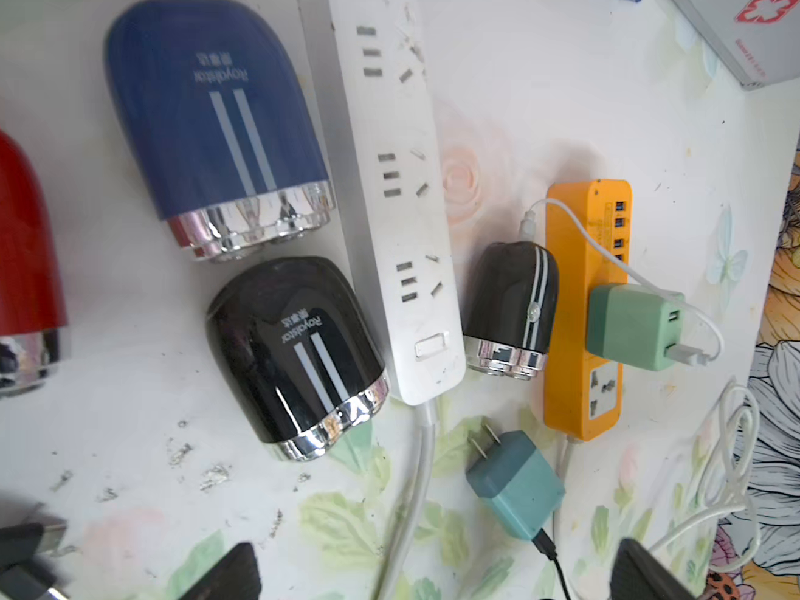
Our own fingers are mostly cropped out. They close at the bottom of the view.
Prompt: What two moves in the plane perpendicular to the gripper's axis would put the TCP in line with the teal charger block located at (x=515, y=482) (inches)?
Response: Aligning the claw with the teal charger block located at (x=515, y=482) in the gripper frame takes 1.8 inches to the right and 3.8 inches down.

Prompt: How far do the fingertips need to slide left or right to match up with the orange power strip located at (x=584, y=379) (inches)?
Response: To be in line with the orange power strip located at (x=584, y=379), the fingertips should slide 3.7 inches to the right.

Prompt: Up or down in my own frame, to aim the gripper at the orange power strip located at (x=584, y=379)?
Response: To aim directly at the orange power strip located at (x=584, y=379), the end effector must shift, in its own frame, down.

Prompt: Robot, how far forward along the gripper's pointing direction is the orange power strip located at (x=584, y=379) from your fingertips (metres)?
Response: Along where the gripper points, the separation between its tips and the orange power strip located at (x=584, y=379) is 0.161 metres.

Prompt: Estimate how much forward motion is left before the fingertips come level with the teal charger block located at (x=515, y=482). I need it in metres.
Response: Along the tool axis, the teal charger block located at (x=515, y=482) sits beyond the tool tip by 0.121 metres.

